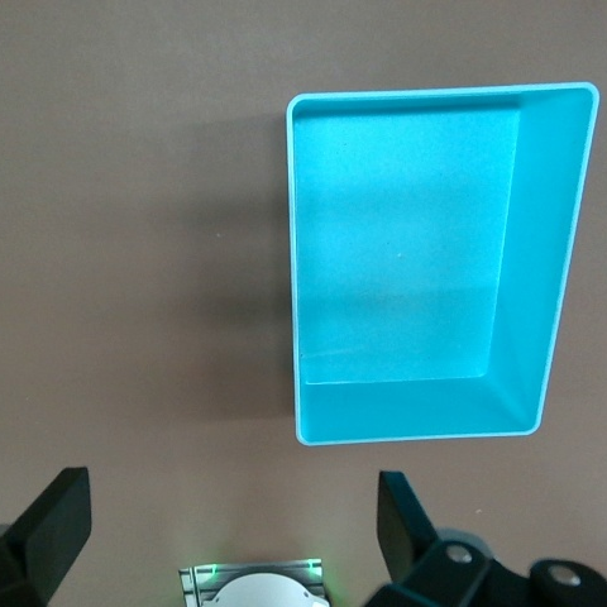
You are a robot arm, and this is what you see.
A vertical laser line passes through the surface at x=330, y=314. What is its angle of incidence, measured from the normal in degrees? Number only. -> 0
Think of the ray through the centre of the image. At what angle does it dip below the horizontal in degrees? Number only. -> 69
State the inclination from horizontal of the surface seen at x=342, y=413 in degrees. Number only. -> 88
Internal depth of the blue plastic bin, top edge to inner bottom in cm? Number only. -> 9.8
